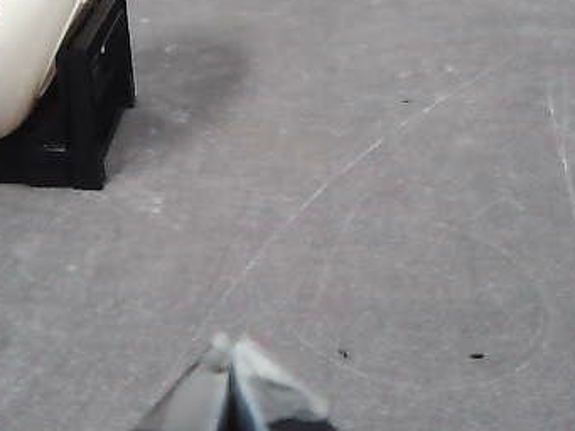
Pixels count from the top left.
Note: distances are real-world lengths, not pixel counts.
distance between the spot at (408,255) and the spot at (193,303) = 10.6 centimeters
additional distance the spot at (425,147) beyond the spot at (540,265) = 9.6 centimeters
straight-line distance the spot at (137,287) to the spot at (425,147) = 20.3 centimeters
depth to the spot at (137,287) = 33.7 centimeters
